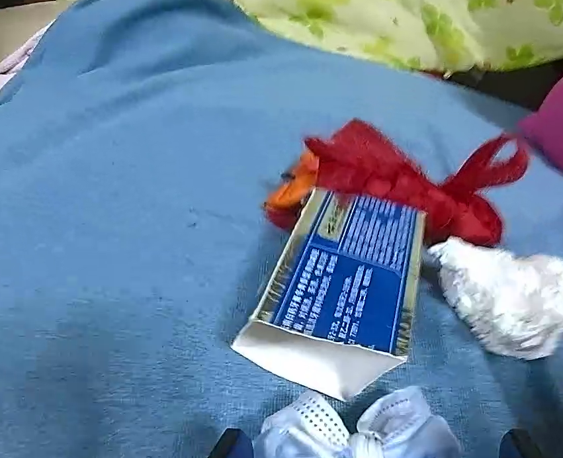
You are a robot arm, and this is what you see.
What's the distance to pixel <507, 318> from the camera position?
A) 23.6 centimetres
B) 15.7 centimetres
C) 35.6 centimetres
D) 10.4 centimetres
B
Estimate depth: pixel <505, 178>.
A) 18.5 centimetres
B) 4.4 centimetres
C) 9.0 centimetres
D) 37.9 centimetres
A
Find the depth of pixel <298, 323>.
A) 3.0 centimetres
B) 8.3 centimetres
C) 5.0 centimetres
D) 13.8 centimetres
D
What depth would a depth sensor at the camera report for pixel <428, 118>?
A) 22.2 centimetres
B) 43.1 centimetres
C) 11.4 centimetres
B
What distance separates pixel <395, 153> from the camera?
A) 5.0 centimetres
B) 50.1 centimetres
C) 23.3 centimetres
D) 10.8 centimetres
C
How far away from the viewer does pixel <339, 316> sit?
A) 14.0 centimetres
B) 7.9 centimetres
A
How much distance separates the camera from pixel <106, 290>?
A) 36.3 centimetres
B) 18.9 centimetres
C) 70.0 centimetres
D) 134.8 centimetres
B
